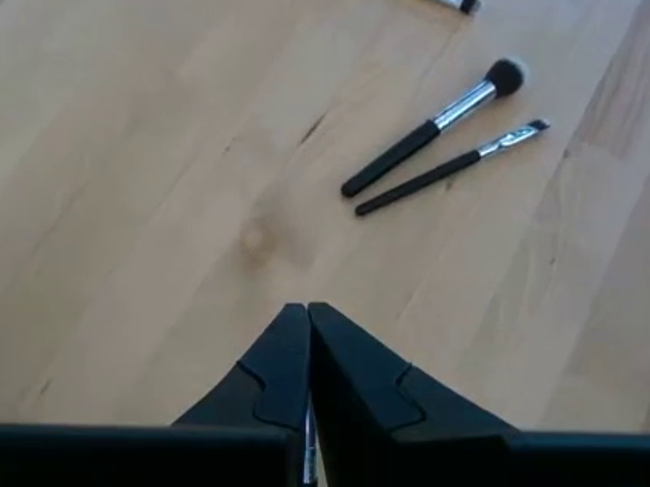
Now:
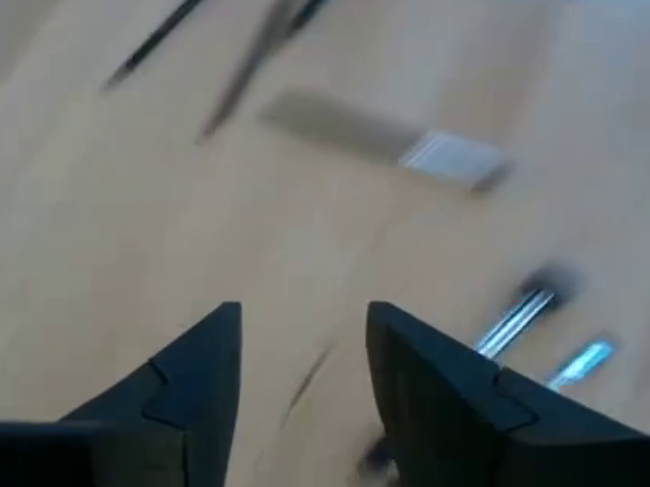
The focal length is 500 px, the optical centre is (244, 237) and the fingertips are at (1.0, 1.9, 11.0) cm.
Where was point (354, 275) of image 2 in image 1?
[354, 64]
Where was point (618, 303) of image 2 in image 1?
[555, 96]
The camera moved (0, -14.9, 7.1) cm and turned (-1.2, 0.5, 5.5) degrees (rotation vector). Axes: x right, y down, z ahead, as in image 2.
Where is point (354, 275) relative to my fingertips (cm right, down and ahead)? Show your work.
In image 1: (354, 64)
Lens distortion: small
Corrected for the turn = (354, 64) rotated by (1.2, -0.5, -5.5) degrees = (333, 43)
Shift in y = 43 - 275 = -232 px
Pixels from centre = 43 - 237 = -194 px
Depth = (focal length * move down - pixels from centre * move ahead) / shift = (500 * (-14.9) - (-194) * 7.1) / (-232) = (-7450 - (-1377.4)) / (-232) = -6072.6 / (-232) = 26.2 cm
Right of the camera = (x - centre x) * depth / focal length = (354 - 244) * 26.2 / 500 = 5.8 cm
Down from the camera = (y - centre y) * depth / focal length = (275 - 237) * 26.2 / 500 = 2.0 cm
From the fingertips = (right, down, depth) - fingertips = (5.8, 2.0, 26.2) - (1.0, 1.9, 11.0) = (4.8, 0.1, 15.2) cm
Between the fingers? no
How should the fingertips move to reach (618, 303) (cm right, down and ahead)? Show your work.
In image 1: (555, 96)
Lens distortion: small
Corrected for the turn = (555, 96) rotated by (1.2, -0.5, -5.5) degrees = (536, 56)
Shift in y = 56 - 303 = -247 px
Pixels from centre = 56 - 237 = -181 px
Depth = (focal length * move down - pixels from centre * move ahead) / shift = (500 * (-14.9) - (-181) * 7.1) / (-247) = (-7450 - (-1285.1)) / (-247) = -6164.9 / (-247) = 25.0 cm
Right of the camera: about 19.0 cm
Down from the camera: about 3.3 cm
From the fingertips = (right, down, depth) - fingertips = (19.0, 3.3, 25.0) - (1.0, 1.9, 11.0) = (18.0, 1.4, 14.0) cm
Between the fingers? no
